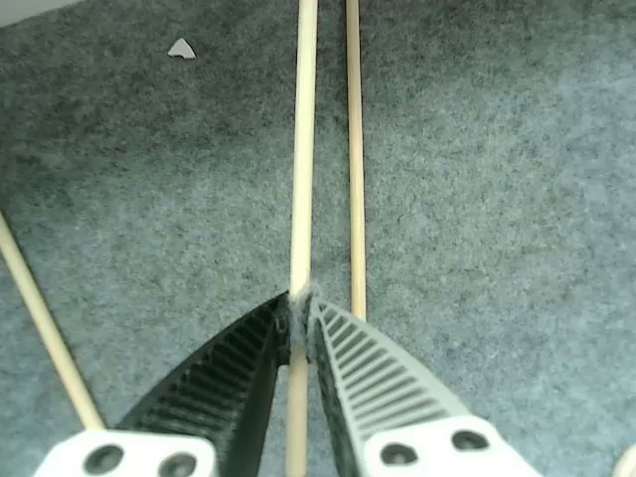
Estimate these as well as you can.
Q1. distance camera the point at (41, 202)
Report lengths in millimeters. Roughly is fine.
A1. 187 millimeters.

Q2. Tell me the distance from the camera to the point at (83, 362). Report lengths in millimeters. Roughly is fine.
A2. 168 millimeters.

Q3. How far away from the viewer does the point at (441, 151) sit in millimeters? Roughly is fine.
A3. 183 millimeters.

Q4. Find the real distance, not the image one, between the point at (110, 65) and the point at (160, 244). Report lengths in millimeters. Roughly is fine.
A4. 90 millimeters.

Q5. The point at (160, 244) — depth in millimeters? Roughly is fine.
A5. 179 millimeters.

Q6. Taking depth into account, what's the distance between the point at (41, 202) and the point at (617, 390) in millimeters? Roughly is fine.
A6. 231 millimeters.

